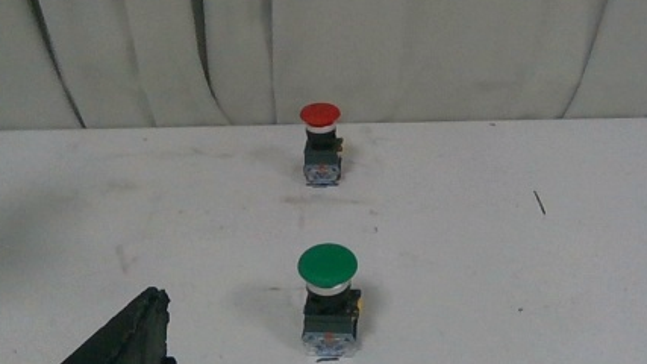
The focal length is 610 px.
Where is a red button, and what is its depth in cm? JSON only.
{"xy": [318, 116], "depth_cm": 57.0}
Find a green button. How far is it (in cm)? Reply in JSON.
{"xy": [326, 264], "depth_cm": 38.5}
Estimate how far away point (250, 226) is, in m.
0.55
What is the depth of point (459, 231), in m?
0.54
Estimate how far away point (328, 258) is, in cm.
38.8
